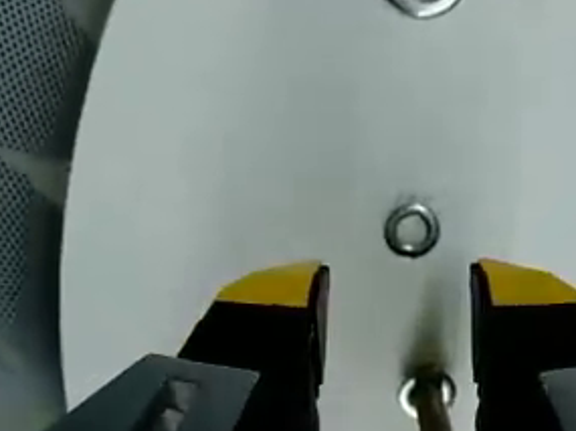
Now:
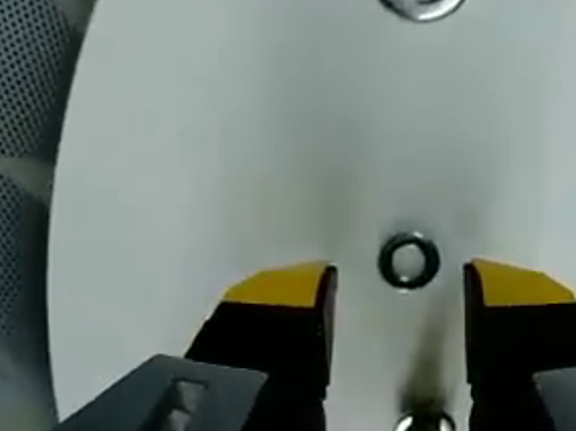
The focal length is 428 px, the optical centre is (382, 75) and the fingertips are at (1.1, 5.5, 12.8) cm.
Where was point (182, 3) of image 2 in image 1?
[199, 4]
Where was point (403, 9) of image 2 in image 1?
[405, 6]
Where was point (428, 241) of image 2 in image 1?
[429, 214]
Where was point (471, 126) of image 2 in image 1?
[466, 115]
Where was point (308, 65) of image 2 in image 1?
[317, 59]
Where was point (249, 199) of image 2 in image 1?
[259, 186]
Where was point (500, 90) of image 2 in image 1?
[492, 82]
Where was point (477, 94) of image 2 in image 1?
[472, 85]
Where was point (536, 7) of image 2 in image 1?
[525, 7]
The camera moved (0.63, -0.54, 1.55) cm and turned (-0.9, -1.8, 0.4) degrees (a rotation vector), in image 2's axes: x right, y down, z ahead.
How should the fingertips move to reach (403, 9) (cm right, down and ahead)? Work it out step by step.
Match in image 1: (405, 6)
Lens distortion: small
Without the rotation = (405, 6) rotated by (0.9, 1.8, -0.4) degrees = (418, -1)
Shift in x = 418 - 403 = 15 px
Pixels from centre = 418 - 382 = 36 px
Depth = (focal length × move right - pixels from centre × move ahead) / shift = (428 × 0.63 - 36 × 1.55) / 15 = (269.64 - 55.8) / 15 = 213.84 / 15 = 14.3 cm
Right of the camera = (x - centre x) × depth / focal length = (403 - 382) × 14.3 / 428 = 0.7 cm
Down from the camera = (y - centre y) × depth / focal length = (9 - 75) × 14.3 / 428 = -2.2 cm
Offset = (right, down, depth) - fingertips = (0.7, -2.2, 14.3) - (1.1, 5.5, 12.8) = (-0.4, -7.7, 1.5) cm
Between the fingers? no
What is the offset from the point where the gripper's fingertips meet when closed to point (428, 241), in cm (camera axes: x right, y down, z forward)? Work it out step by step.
Match in image 1: (429, 214)
Lens distortion: too large to triangulate
Depth by eye ≈ 12.8 cm
Right of the camera ≈ 1.4 cm
Down from the camera ≈ 5.3 cm
Offset = (right, down, depth) - fingertips = (1.4, 5.3, 12.8) - (1.1, 5.5, 12.8) = (0.3, -0.2, 0.0) cm
Between the fingers? yes
